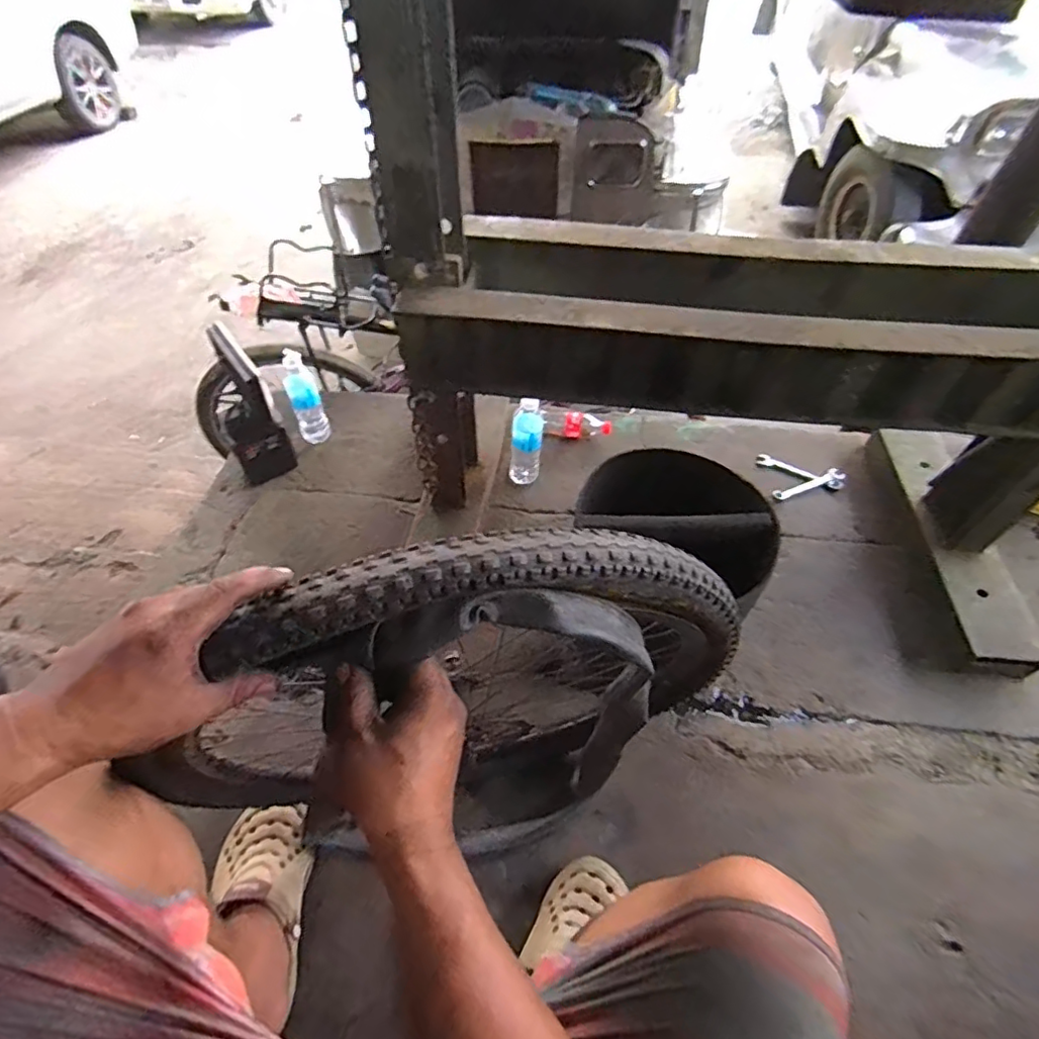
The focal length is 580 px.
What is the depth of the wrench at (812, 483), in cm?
128.2
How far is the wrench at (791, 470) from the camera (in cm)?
130.4
